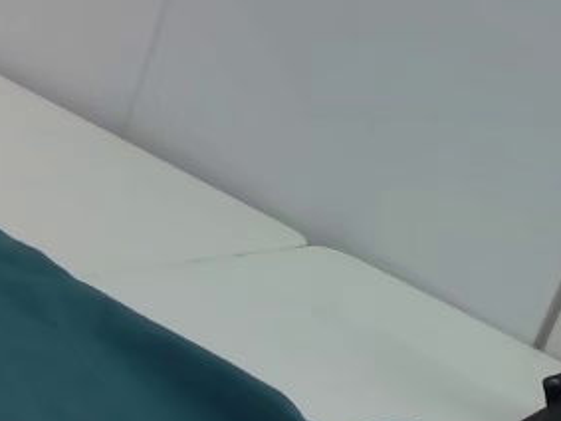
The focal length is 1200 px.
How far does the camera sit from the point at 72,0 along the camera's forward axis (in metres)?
1.017

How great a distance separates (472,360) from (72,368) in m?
0.319

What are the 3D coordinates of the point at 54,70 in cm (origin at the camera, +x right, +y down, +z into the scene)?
(-19.2, -11.9, 103.1)

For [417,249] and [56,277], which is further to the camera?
[417,249]

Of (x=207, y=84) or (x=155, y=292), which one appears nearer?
(x=155, y=292)

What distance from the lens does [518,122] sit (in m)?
0.834

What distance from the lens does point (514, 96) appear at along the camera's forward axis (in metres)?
0.834

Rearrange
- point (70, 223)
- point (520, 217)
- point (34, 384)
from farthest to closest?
point (520, 217)
point (70, 223)
point (34, 384)

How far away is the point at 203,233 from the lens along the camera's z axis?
0.815 metres

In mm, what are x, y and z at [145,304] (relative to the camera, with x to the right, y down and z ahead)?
(-72, 51, 647)

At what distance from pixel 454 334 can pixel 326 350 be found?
0.494ft

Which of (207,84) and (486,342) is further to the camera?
(207,84)

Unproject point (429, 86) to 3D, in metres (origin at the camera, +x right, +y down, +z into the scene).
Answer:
(0.107, -0.089, 0.865)

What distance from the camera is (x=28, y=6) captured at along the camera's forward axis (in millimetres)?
1039

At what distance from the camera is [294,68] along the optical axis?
91.9 centimetres

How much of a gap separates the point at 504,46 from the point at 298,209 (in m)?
0.202

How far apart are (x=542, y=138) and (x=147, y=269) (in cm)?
29.6

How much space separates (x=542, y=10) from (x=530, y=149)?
94mm

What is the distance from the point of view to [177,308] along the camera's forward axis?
2.159ft

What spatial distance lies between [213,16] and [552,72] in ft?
0.911

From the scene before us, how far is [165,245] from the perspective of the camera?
0.759 meters

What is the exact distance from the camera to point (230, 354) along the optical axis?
24.49 inches

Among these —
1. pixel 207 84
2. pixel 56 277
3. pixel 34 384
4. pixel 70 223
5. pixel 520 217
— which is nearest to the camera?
pixel 34 384
